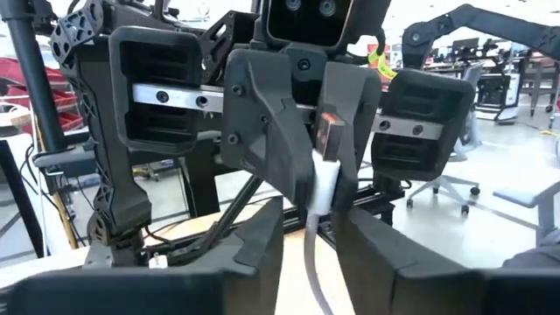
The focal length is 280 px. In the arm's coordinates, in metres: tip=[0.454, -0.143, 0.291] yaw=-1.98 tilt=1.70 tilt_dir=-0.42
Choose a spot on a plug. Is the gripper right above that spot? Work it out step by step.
Plug: at (326, 157)
Going straight down, the gripper lands at: (308, 209)
Error right in the picture: about 0.006 m
Error up in the picture: about -0.007 m (measured in the arm's xy plane; from this camera angle, the point appears above the landing spot)
Picture right, in the arm's axes = (cos(yaw), sin(yaw)) = (cos(-1.98), sin(-1.98)) = (-0.398, -0.917)
Picture up, in the arm's axes = (-sin(yaw), cos(yaw)) = (0.917, -0.398)
Move = error right * picture right + error up * picture up = 0.006 * (-0.398, -0.917) + (-0.007) * (0.917, -0.398) = (-0.009, -0.003) m
Goal = tip + move = (0.454, -0.143) + (-0.009, -0.003) = (0.445, -0.146) m
Distance to move = sqrt((-0.009)^2 + (-0.003)^2) = 0.009 m
Lined up (within 0.02 m)? 0.009 < 0.02, so yes
